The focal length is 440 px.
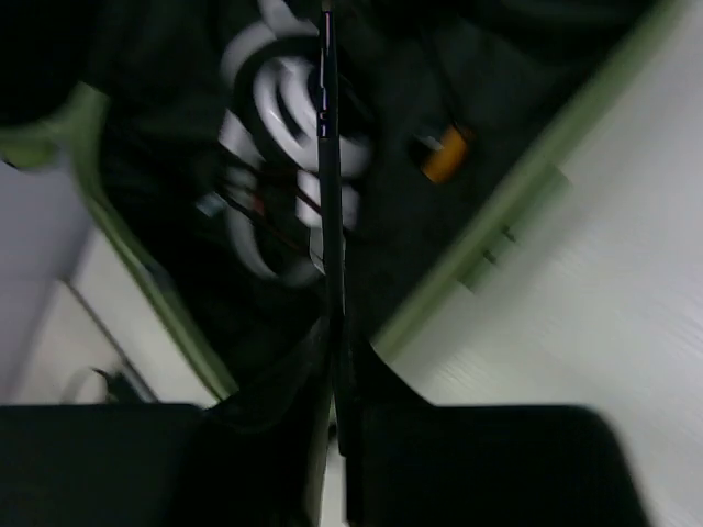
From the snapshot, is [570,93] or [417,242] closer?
[570,93]

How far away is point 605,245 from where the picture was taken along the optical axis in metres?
0.29

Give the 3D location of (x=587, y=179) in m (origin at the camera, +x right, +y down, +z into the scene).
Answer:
(0.160, -0.060, 0.295)

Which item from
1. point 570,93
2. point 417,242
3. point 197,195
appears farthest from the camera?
point 197,195

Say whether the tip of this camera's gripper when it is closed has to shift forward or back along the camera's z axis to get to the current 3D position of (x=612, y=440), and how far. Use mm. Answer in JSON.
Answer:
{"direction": "back", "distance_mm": 116}

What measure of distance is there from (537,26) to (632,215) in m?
0.14

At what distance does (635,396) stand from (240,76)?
1.145 feet

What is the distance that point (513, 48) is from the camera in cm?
30.5

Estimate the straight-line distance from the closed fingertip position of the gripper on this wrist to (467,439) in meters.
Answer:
0.12

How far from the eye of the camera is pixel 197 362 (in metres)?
0.32

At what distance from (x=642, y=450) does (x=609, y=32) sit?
26.2cm

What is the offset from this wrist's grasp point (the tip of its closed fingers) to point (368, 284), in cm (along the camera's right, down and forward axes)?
(1.8, -0.4, 21.3)

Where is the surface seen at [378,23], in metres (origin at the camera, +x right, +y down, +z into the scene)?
(0.020, -0.199, 0.352)

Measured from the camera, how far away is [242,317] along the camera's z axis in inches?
14.63

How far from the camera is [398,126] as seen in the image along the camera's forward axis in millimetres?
350

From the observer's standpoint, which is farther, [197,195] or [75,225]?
[75,225]

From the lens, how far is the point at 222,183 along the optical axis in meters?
0.43

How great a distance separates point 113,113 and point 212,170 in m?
0.12

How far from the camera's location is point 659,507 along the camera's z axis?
0.878ft

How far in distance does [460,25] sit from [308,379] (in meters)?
0.32

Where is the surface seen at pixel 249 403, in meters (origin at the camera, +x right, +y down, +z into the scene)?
(-0.018, 0.023, 0.074)

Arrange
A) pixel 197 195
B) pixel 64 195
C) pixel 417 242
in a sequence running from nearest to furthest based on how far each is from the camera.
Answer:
pixel 417 242, pixel 197 195, pixel 64 195

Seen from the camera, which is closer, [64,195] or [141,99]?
[141,99]

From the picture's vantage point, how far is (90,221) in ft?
2.06

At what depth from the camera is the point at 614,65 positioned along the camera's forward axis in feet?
0.66

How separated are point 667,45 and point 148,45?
435mm

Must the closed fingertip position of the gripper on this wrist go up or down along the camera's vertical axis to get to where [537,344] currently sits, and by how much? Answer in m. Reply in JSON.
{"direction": "down", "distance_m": 0.036}
